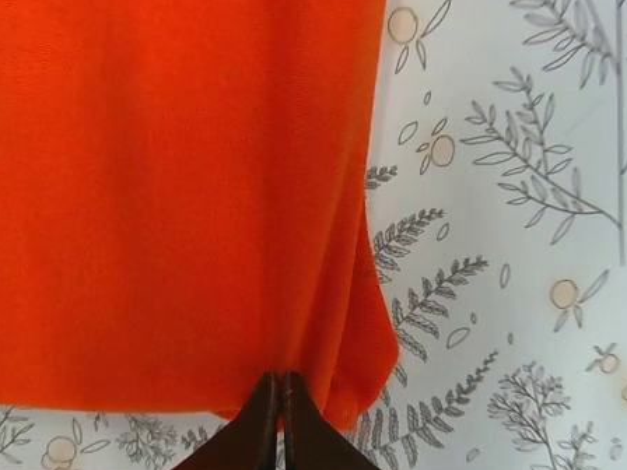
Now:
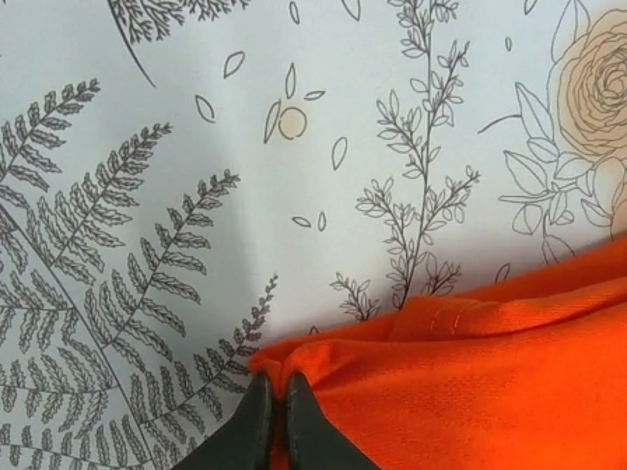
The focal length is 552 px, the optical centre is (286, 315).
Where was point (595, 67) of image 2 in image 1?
out of view
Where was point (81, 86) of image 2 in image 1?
out of view
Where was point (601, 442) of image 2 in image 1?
out of view
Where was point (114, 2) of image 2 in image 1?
out of view
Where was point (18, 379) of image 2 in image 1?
out of view
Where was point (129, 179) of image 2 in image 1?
out of view
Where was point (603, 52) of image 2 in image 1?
out of view
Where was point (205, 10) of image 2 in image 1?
out of view
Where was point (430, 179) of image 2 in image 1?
out of view
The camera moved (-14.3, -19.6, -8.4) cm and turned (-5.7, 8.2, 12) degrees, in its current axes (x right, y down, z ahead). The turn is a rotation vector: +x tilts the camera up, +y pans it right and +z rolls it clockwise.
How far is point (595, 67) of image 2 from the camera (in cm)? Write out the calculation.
Match in image 1: out of view, so can't triangulate
Estimated depth ≈ 14.7 cm
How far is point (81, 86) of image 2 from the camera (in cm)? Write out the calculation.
Match in image 1: out of view, so can't triangulate
Estimated depth ≈ 12.3 cm
